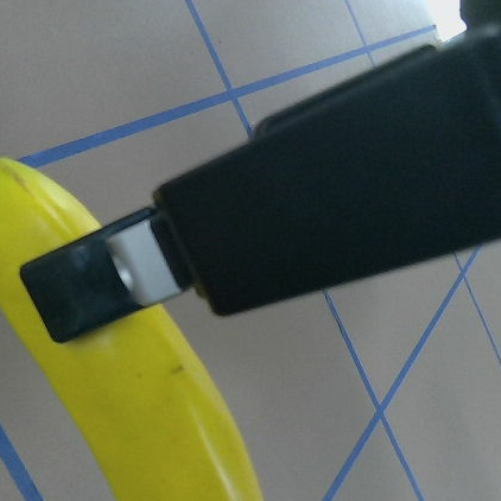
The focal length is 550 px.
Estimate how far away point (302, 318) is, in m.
0.585
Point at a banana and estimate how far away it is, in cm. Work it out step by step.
Pixel: (148, 410)
Endpoints: (56, 391), (175, 327)
Span in pixels = sqrt((175 - 56)**2 + (391 - 327)**2) = 135 px
Real span ~ 3.7 cm
Distance = focal length * real span / span in pixels = 550 * 3.7 / 135 = 15.1 cm
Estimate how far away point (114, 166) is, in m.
0.453
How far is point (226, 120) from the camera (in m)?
0.572
